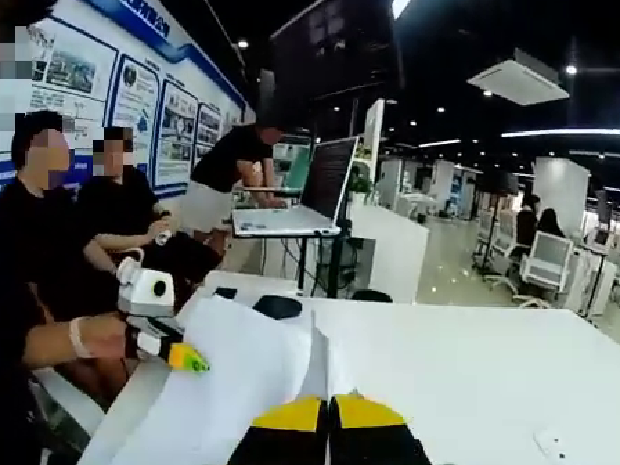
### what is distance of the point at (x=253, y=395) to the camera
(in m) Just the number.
0.27

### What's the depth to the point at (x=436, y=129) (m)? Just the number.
4.56

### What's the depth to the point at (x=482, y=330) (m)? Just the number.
0.56

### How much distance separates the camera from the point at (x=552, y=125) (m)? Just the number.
3.10

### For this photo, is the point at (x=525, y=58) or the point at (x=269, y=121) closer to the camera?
point at (x=269, y=121)

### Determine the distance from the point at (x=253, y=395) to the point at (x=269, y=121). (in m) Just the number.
1.42

